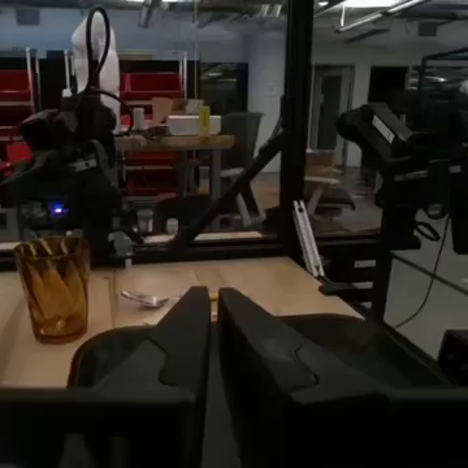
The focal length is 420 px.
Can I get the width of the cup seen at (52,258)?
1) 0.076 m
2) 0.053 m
1) 0.076 m
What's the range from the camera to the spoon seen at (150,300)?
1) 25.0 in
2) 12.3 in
1) 25.0 in
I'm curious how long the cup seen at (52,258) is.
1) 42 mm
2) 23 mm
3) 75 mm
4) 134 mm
4) 134 mm
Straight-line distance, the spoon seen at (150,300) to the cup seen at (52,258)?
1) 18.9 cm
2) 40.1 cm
1) 18.9 cm
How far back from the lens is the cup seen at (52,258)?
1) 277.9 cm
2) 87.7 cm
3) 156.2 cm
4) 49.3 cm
4) 49.3 cm
